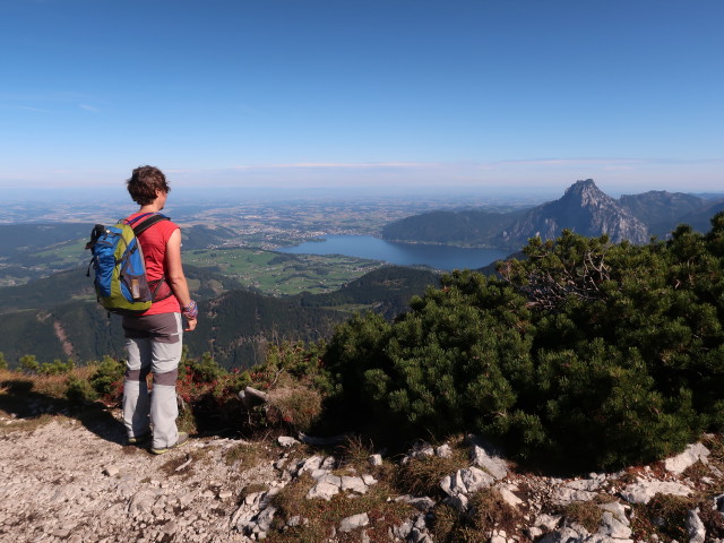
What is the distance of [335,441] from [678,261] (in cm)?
679

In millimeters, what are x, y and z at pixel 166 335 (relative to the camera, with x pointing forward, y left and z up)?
(5262, 2781, -911)

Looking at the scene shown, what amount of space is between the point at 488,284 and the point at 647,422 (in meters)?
4.38

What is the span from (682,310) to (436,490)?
4.10 metres

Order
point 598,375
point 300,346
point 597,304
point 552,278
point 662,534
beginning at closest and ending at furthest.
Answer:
point 662,534 → point 598,375 → point 597,304 → point 552,278 → point 300,346

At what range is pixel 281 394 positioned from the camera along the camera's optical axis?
22.0 feet

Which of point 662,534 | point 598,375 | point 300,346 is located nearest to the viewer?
point 662,534

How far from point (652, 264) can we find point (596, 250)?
112cm

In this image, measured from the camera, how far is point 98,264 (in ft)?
15.4

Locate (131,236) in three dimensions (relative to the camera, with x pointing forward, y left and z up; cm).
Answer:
(474, 296, 44)

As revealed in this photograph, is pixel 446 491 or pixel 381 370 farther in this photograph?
pixel 381 370

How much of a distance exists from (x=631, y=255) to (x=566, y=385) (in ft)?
12.9

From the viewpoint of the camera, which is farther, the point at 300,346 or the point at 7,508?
the point at 300,346

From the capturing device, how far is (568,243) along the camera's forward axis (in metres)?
7.93

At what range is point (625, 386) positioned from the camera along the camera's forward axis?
13.9 feet

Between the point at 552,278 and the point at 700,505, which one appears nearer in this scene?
the point at 700,505

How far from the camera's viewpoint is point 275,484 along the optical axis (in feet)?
16.4

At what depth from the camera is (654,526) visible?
3.44 m

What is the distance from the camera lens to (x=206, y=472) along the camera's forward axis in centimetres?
533

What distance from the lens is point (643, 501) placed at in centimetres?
371

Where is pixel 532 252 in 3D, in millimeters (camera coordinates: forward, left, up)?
(8195, -3779, 414)

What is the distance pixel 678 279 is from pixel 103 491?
8941 mm

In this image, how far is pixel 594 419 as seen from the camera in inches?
169
